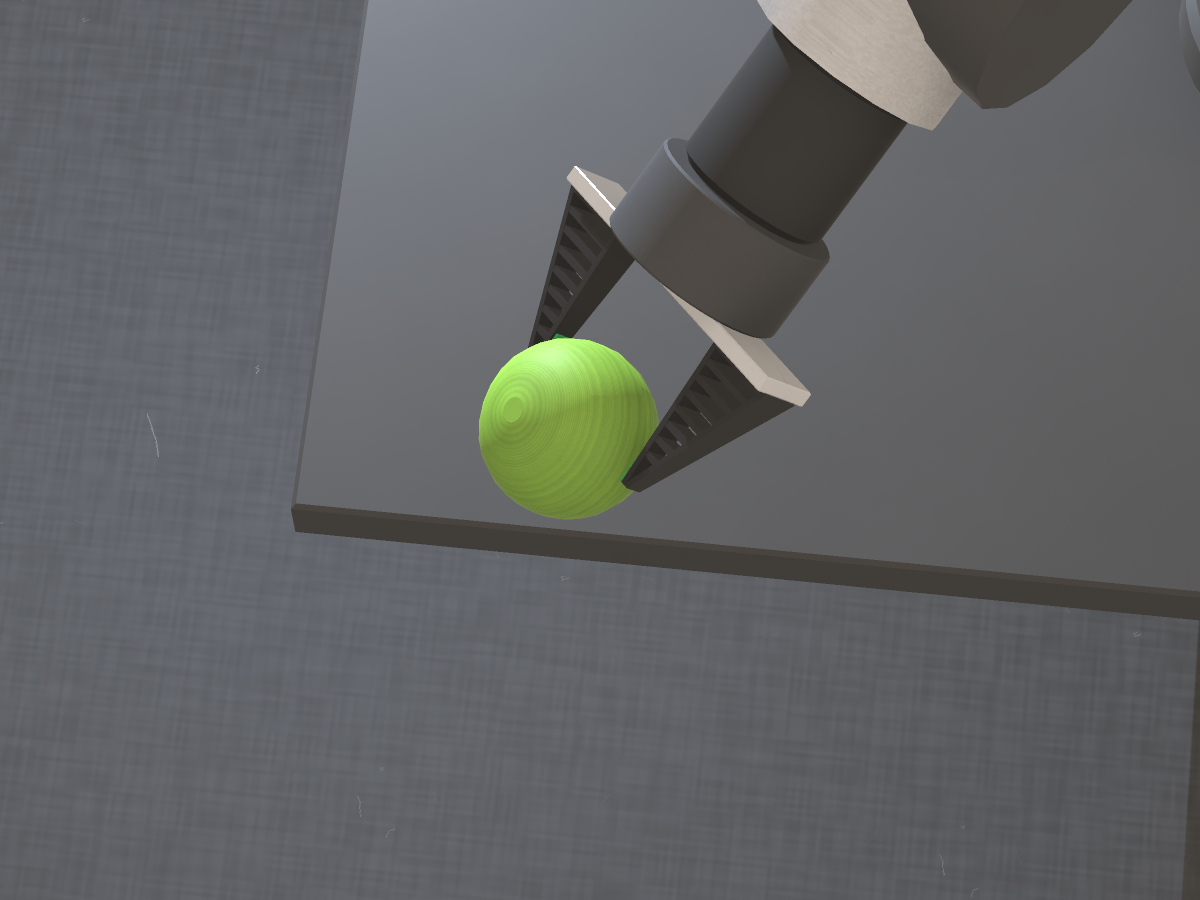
(1) Give me the depth of the spot at pixel (676,309). Report lengths in feet.
Solution: 6.2ft.
(2) Checking: how far is the spot at pixel (260,431) from my camera right now in feet?
Solution: 9.5ft.
(3) Are the camera and the spot at pixel (1117,734) separated by more than 4ft?
Solution: Yep.
(4) Would you say the spot at pixel (781,259) sits under 3ft away from the camera?
Solution: Nope.
(5) Tell me the distance between the camera and the spot at pixel (156,123). Report lengths in feet.
Solution: 9.8ft.
(6) camera to the spot at pixel (289,846) distance pls
Report lengths in feet.
Solution: 9.2ft.
(7) How far away does the spot at pixel (558,293) sit from the point where this was shot in feet?
Solution: 5.2ft.
